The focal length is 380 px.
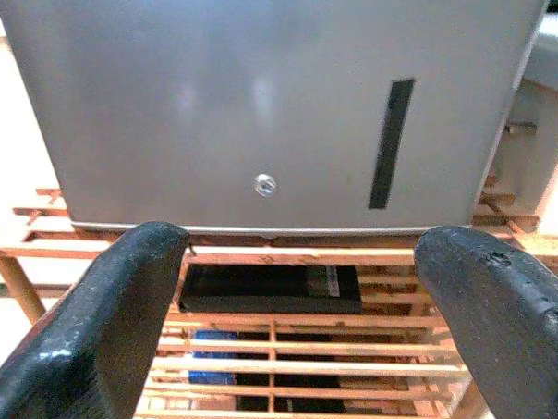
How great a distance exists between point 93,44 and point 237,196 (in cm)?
16.1

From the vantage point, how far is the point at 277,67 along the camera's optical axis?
0.277 metres

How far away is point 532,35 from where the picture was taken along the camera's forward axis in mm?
265

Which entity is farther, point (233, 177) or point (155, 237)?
point (233, 177)

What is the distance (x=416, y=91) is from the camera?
28.4cm

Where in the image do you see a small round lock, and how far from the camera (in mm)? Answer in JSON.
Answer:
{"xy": [265, 183], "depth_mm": 326}

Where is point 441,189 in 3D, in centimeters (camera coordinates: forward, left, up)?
(33.2, -14.3, 1.8)

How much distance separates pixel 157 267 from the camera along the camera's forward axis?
8.3 centimetres

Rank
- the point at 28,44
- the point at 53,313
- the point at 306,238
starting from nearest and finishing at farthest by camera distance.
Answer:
the point at 53,313, the point at 28,44, the point at 306,238

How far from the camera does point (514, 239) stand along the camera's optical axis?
0.330 meters

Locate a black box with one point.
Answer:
(269, 288)

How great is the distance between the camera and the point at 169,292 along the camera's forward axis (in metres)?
0.095

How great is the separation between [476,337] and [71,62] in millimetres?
312

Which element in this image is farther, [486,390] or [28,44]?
[28,44]

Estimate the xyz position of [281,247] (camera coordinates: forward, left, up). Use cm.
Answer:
(35.5, -0.2, -3.6)

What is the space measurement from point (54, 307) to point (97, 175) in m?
0.293

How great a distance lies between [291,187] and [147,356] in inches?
10.03

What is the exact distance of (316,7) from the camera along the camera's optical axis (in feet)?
0.838

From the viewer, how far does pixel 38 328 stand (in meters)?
0.059
